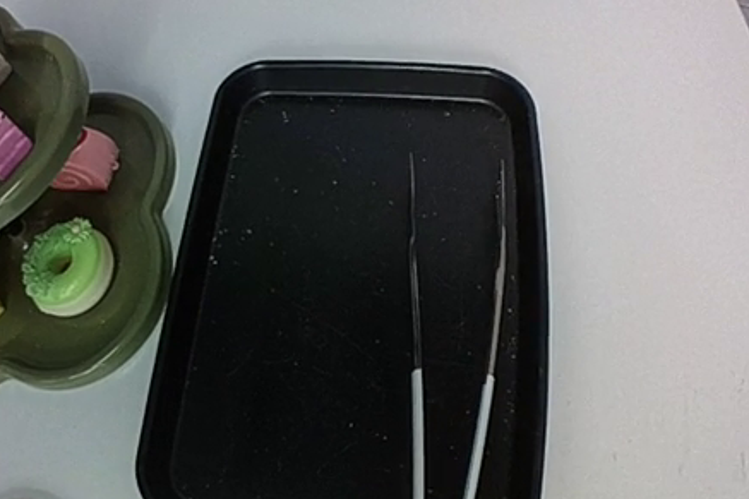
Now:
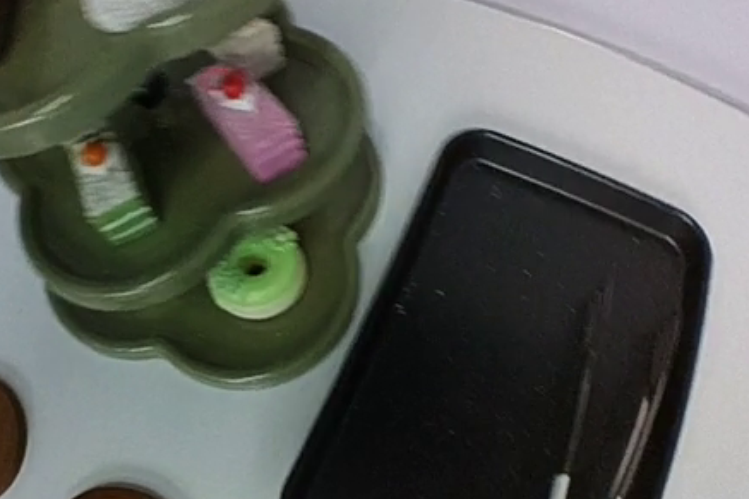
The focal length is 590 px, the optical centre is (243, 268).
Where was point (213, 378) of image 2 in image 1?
[57, 381]
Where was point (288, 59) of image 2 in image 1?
[12, 62]
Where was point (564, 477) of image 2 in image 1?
[417, 371]
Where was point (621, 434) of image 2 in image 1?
[485, 310]
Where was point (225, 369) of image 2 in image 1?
[64, 369]
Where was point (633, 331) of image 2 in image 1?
[467, 203]
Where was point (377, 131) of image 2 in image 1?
[159, 102]
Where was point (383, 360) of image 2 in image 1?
[208, 315]
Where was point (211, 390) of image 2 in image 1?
[60, 393]
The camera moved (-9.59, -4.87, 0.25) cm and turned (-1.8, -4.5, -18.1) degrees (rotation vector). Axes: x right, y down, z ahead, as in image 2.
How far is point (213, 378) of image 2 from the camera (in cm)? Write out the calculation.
In image 1: (57, 381)
Lens distortion: too large to triangulate
Depth ≈ 39.8 cm
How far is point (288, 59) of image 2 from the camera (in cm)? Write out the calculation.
In image 1: (12, 62)
Lens distortion: too large to triangulate
Depth ≈ 34.3 cm
